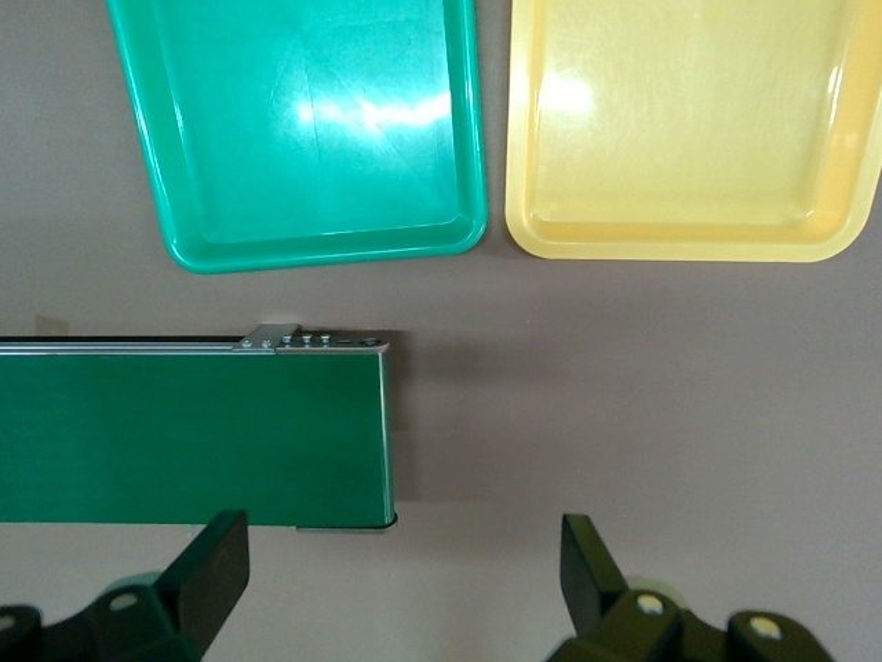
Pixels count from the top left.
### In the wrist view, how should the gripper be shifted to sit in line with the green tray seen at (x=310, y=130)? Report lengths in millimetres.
89 millimeters left, 186 millimeters up

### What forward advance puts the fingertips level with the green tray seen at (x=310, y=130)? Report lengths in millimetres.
268 millimeters

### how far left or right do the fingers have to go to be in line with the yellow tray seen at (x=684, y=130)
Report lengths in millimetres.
193 millimeters right

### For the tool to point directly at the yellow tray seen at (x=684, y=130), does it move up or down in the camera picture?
up

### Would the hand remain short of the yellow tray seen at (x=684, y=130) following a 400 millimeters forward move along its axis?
no

